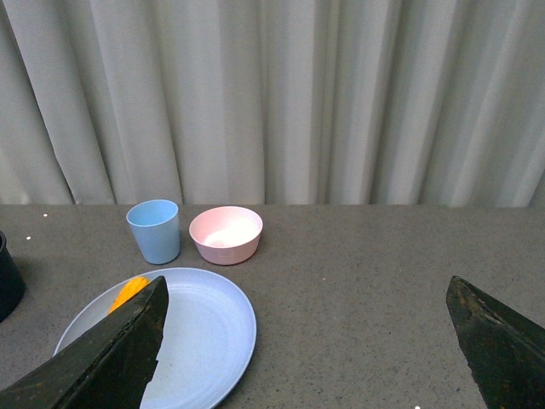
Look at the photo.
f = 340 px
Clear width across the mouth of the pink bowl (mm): 118 millimetres
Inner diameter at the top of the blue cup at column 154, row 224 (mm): 75 millimetres
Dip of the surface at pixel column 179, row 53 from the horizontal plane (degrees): 89 degrees
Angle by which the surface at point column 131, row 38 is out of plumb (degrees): 3 degrees
